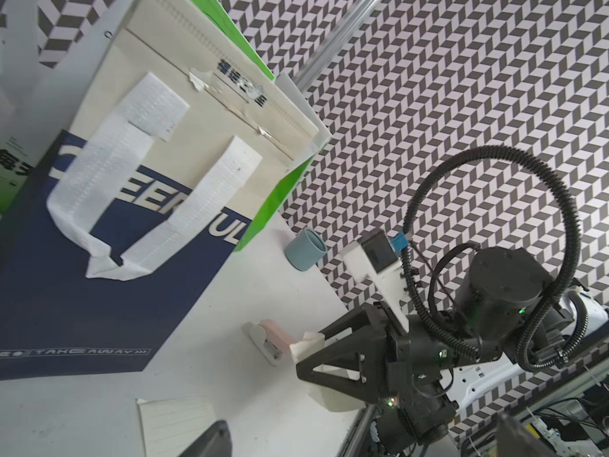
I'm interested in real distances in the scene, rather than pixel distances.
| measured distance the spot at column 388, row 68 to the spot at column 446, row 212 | 37.9 centimeters |
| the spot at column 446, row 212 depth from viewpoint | 70.4 centimeters |
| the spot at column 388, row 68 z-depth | 77.6 centimeters |
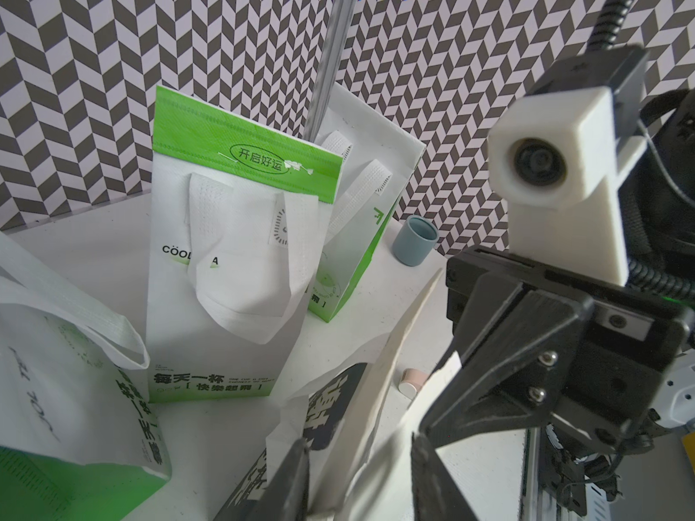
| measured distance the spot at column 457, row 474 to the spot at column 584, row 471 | 21.6 centimeters |
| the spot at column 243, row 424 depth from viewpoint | 31.0 centimeters |
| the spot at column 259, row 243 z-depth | 21.4 centimeters |
